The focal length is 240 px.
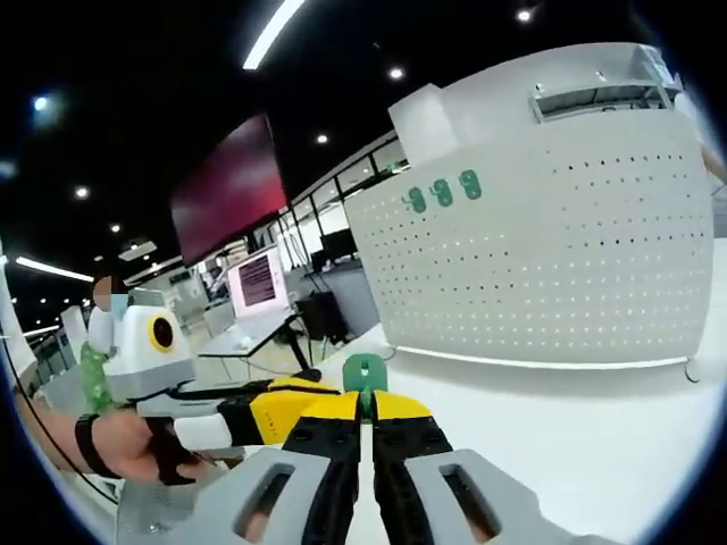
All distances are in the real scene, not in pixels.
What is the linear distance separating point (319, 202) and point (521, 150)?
5309mm

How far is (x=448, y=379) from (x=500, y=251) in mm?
244

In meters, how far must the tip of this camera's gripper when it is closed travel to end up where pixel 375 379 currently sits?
0.007

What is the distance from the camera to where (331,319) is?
2668 mm

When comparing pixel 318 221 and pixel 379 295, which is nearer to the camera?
pixel 379 295

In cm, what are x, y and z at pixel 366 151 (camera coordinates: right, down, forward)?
(-1.5, -228.8, 379.6)

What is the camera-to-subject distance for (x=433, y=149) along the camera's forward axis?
2346 millimetres

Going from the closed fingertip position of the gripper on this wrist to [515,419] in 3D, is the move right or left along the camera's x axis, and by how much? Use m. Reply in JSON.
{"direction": "right", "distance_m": 0.194}

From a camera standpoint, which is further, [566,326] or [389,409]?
[566,326]

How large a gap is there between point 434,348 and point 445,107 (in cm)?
276.2

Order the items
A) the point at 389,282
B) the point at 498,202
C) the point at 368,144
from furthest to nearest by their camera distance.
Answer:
the point at 368,144 → the point at 389,282 → the point at 498,202

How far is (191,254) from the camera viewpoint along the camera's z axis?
75.8 centimetres

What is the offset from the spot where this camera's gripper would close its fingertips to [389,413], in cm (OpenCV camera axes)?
(-0.3, -0.4, -4.4)

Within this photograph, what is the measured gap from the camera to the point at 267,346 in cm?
313.4

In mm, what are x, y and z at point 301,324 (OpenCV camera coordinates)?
(-1027, 672, 3631)

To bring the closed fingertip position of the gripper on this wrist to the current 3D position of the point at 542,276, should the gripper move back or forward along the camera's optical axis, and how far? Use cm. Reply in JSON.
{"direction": "forward", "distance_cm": 15.2}

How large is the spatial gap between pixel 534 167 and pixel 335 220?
16.340ft

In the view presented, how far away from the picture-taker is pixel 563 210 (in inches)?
8.89

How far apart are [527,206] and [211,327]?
13.752ft

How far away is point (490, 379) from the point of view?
35.1 centimetres

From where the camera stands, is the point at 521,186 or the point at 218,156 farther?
the point at 218,156

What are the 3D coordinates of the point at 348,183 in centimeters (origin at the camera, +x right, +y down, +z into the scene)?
(-36.9, -190.5, 439.0)

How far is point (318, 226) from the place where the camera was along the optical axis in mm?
5340

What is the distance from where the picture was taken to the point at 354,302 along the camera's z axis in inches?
98.19

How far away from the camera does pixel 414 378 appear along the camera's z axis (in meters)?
0.436

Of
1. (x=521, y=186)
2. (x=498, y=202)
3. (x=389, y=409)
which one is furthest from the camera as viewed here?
(x=498, y=202)

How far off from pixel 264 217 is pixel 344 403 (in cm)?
65.9
